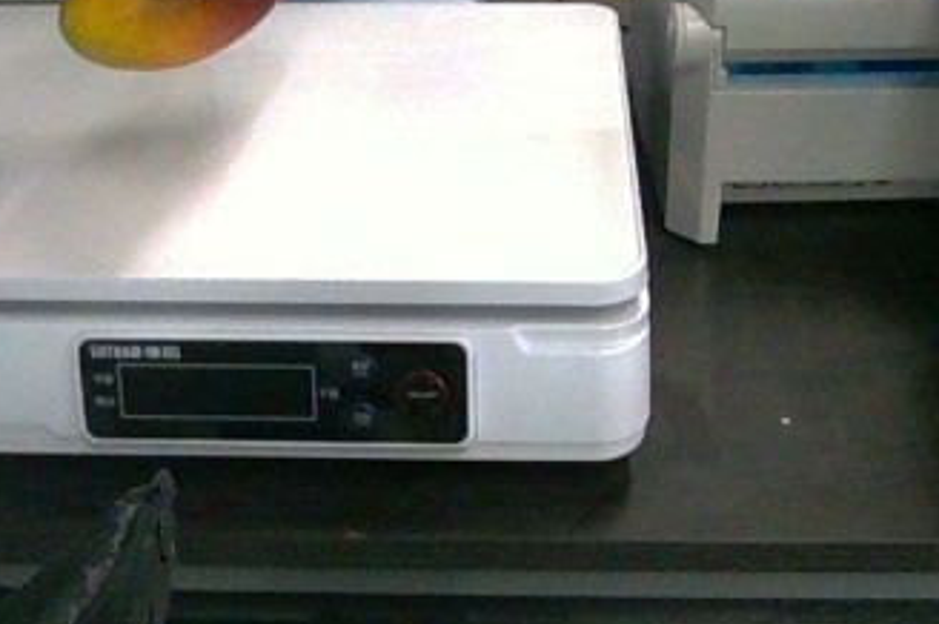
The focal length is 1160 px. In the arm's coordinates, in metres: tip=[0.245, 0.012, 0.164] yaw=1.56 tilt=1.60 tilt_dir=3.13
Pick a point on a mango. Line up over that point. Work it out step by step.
Mango: at (167, 1)
Going straight down, the gripper lands: below the picture
Error right in the picture ≈ -0.133 m
Error up in the picture ≈ 0.301 m
Picture right, in the arm's axes = (cos(yaw), sin(yaw)) = (cos(1.56), sin(1.56)) = (0.011, 1.000)
Picture up, in the arm's axes = (-sin(yaw), cos(yaw)) = (-1.000, 0.011)
Move = error right · picture right + error up · picture up = -0.133 · (0.011, 1.000) + 0.301 · (-1.000, 0.011) = (-0.302, -0.130) m
Goal = tip + move = (0.245, 0.012) + (-0.302, -0.130) = (-0.057, -0.118) m
Length of the move = √((-0.302)² + (-0.130)²) = 0.329 m
Lined up to begin with (within 0.02 m)? 0.329 ≥ 0.02, so no
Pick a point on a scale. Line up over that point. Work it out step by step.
Scale: at (221, 161)
Going straight down, the gripper lands: below the picture
Error right in the picture ≈ -0.135 m
Error up in the picture ≈ 0.341 m
Picture right, in the arm's axes = (cos(yaw), sin(yaw)) = (cos(1.56), sin(1.56)) = (0.011, 1.000)
Picture up, in the arm's axes = (-sin(yaw), cos(yaw)) = (-1.000, 0.011)
Move = error right · picture right + error up · picture up = -0.135 · (0.011, 1.000) + 0.341 · (-1.000, 0.011) = (-0.342, -0.131) m
Goal = tip + move = (0.245, 0.012) + (-0.342, -0.131) = (-0.097, -0.119) m
Length of the move = √((-0.342)² + (-0.131)²) = 0.366 m
Lined up to begin with (within 0.02 m)? 0.366 ≥ 0.02, so no
